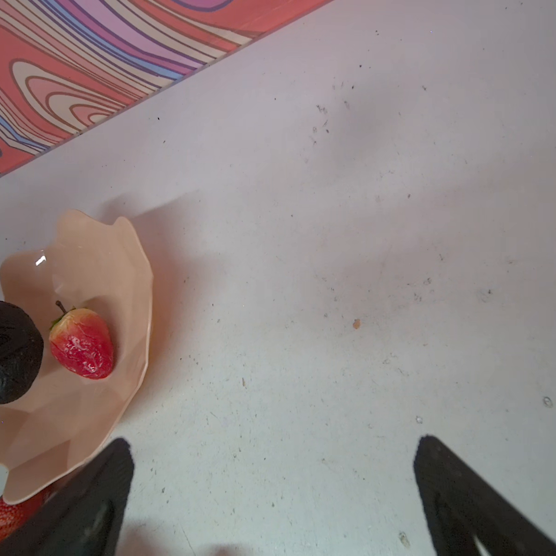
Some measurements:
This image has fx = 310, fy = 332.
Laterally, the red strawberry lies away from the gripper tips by 18.2 cm to the left.
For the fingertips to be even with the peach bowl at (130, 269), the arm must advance 24.1 cm.
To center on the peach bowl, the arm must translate left.
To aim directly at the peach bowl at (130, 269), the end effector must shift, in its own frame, down.
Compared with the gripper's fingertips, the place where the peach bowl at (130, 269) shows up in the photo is higher.
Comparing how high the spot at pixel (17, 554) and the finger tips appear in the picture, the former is lower.
